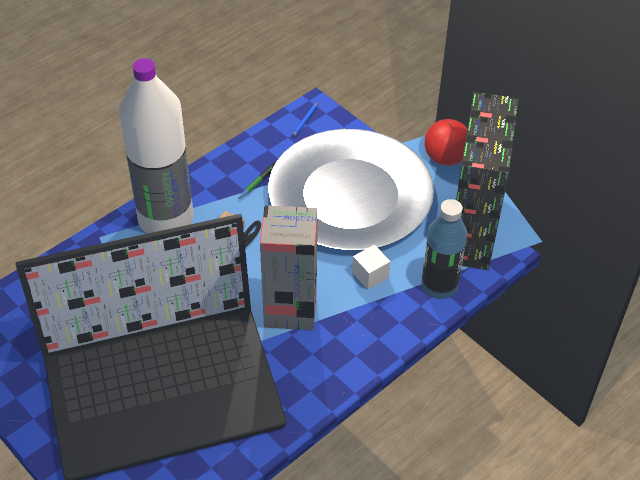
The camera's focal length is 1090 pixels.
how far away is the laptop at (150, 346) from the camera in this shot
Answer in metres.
1.56
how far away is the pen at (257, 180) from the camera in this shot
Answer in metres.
1.77
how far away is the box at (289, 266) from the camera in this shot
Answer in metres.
1.48
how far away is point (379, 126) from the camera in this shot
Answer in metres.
3.19
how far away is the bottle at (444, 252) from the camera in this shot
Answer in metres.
1.55
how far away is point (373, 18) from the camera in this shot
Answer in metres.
3.51
